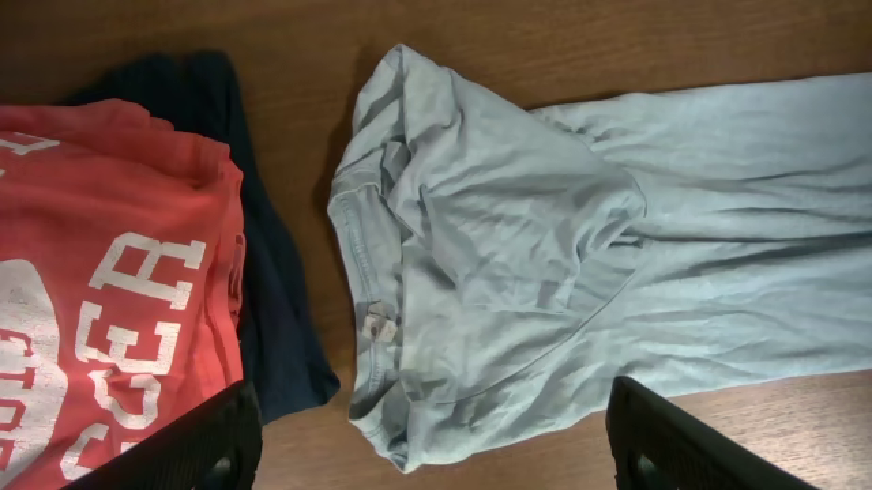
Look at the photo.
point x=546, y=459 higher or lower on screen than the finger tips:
lower
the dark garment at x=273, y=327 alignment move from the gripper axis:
left: 106 millimeters, then down: 101 millimeters
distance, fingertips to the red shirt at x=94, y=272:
220 millimeters
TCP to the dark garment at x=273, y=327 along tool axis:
163 millimeters
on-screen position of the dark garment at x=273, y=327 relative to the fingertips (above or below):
above
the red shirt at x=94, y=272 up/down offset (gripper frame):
down: 40 millimeters
